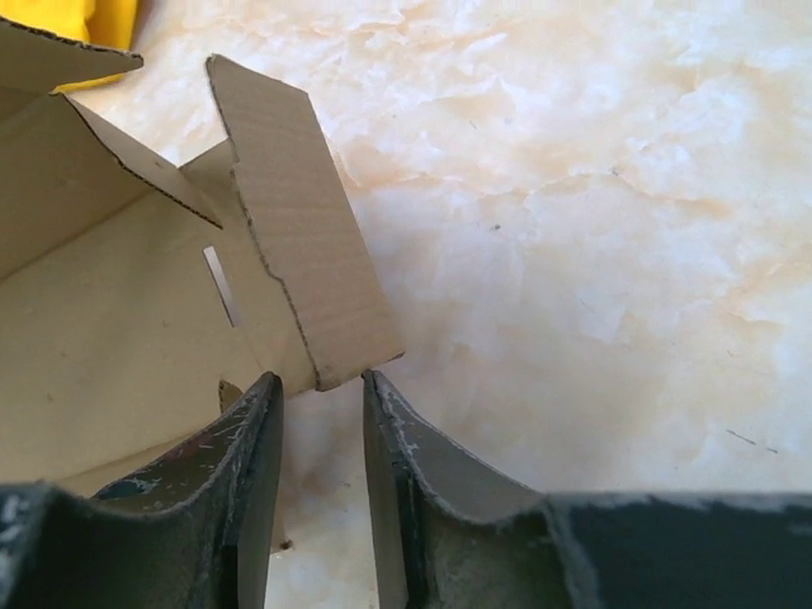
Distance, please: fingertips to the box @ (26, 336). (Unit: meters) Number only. 0.146
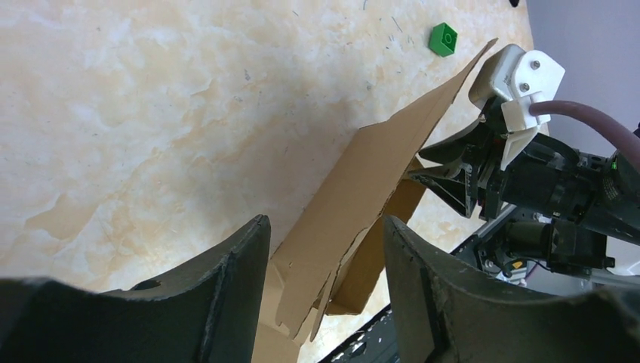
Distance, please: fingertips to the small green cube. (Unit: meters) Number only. 0.399
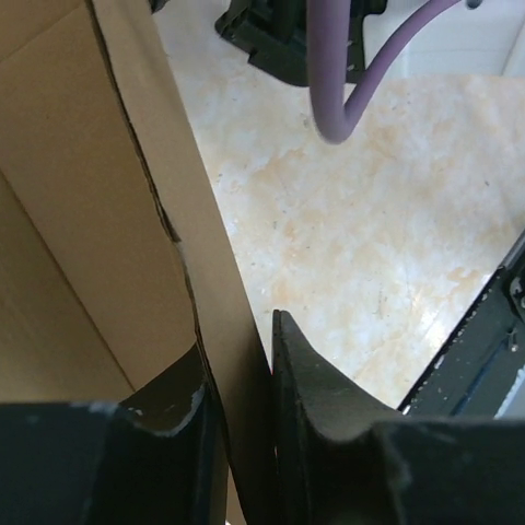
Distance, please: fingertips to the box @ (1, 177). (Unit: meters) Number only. 0.101
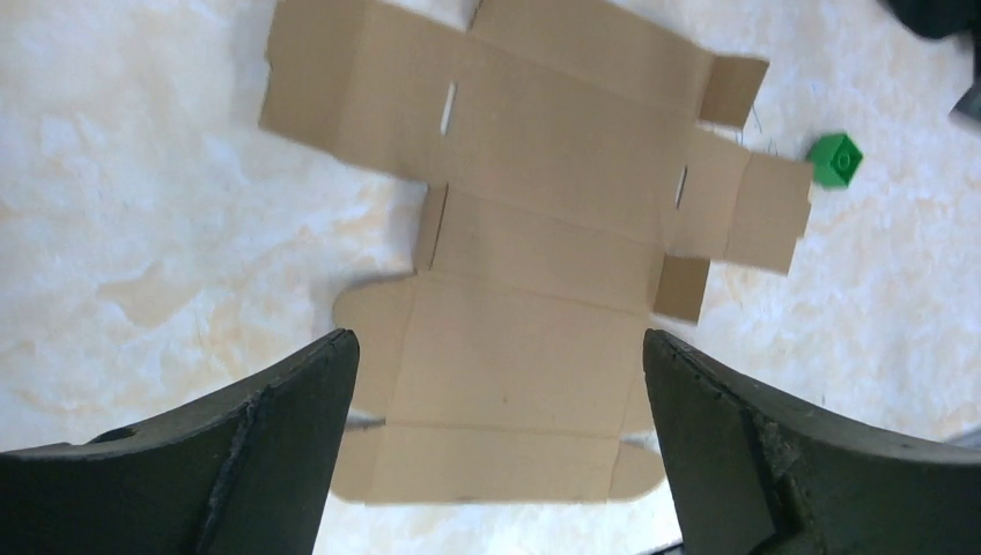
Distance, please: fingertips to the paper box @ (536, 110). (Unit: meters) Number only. 0.202
